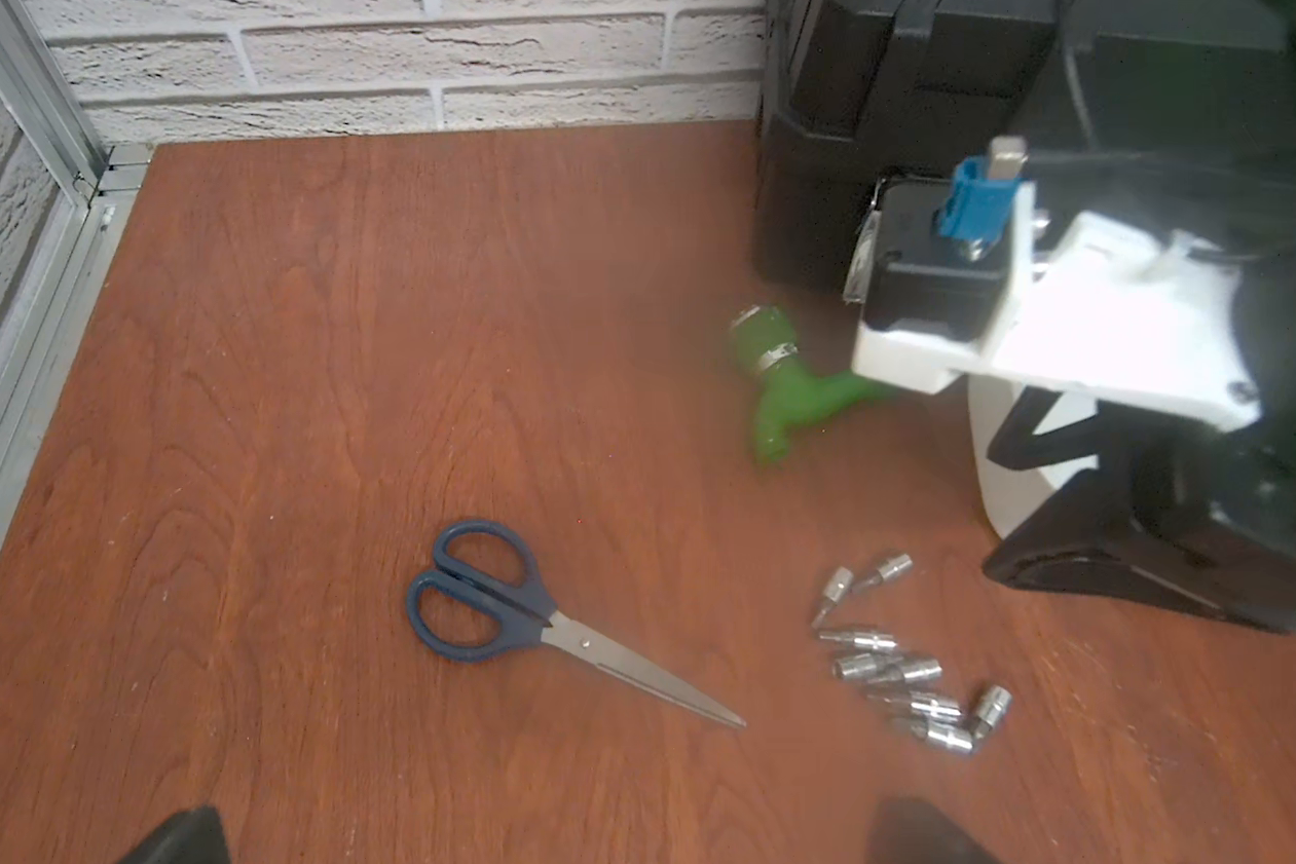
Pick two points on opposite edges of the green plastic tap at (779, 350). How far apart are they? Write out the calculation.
Real size ≈ 7.2 cm
Edge pixels: (752, 306), (821, 420)
Size in the image = sqrt((821 - 752)^2 + (420 - 306)^2) = 133 px
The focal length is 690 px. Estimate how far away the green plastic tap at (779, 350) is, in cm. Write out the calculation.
Distance from the camera = focal length * real size / size in the image = 690 * 7.2 / 133 = 37.4 cm
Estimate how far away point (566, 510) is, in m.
0.370
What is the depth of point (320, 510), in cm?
37.0
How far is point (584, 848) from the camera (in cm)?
29.0
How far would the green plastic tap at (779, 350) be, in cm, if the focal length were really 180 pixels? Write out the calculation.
Distance from the camera = focal length * real size / size in the image = 180 * 7.2 / 133 = 9.7 cm
